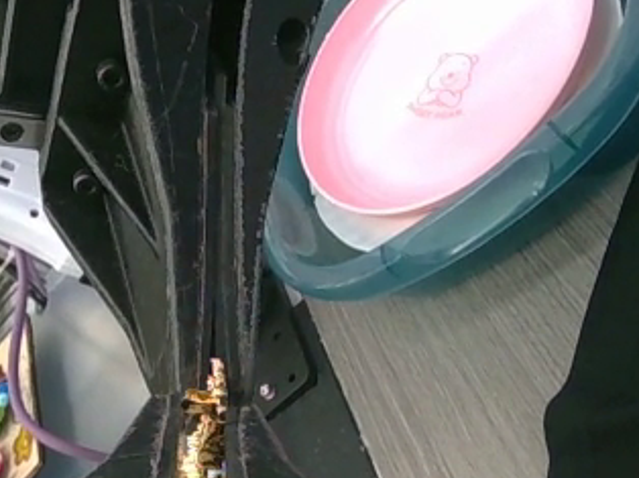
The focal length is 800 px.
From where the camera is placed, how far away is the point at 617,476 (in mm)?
362

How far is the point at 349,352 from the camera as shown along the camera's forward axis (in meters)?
0.517

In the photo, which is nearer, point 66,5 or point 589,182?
point 66,5

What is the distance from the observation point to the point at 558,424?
0.385 m

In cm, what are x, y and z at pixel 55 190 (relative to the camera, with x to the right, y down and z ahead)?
(-6.6, -1.2, 19.5)

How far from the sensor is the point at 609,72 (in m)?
0.374

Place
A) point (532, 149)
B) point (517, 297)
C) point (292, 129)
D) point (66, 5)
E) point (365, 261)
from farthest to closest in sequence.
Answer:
1. point (292, 129)
2. point (517, 297)
3. point (365, 261)
4. point (532, 149)
5. point (66, 5)

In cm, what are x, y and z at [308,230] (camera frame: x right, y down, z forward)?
(-0.8, -0.5, 52.0)

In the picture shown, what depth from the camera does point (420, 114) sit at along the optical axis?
20.08 inches

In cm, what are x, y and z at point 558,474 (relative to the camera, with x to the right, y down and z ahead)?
(11.2, 11.2, 38.2)

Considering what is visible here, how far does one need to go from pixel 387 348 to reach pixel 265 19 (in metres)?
0.351

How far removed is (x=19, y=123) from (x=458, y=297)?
0.328 m

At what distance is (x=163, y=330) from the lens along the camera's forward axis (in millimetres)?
165

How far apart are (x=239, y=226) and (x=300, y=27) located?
0.151 feet

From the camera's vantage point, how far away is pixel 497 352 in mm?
443

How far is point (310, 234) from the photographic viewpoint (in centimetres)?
51.6

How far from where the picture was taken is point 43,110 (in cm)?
20.1

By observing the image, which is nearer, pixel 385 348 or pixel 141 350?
pixel 141 350

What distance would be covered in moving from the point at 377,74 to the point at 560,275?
0.610 ft

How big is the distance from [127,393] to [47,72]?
0.508m

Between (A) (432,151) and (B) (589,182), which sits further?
(A) (432,151)

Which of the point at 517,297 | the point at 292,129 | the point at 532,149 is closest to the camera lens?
the point at 532,149
